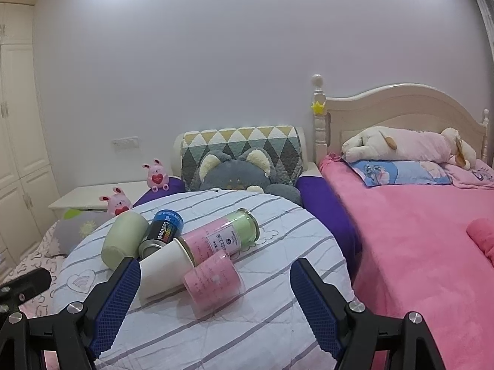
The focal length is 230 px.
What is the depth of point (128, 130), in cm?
147.0
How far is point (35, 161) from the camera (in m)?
1.583
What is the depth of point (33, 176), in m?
1.565
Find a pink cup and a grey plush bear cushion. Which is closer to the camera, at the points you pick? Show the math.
Pink cup: at (214, 281), depth ≈ 27.9 cm
Grey plush bear cushion: at (71, 230), depth ≈ 117.0 cm
Depths: 27.9 < 117.0
Closer: pink cup
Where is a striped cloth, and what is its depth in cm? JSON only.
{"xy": [241, 365], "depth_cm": 20.6}
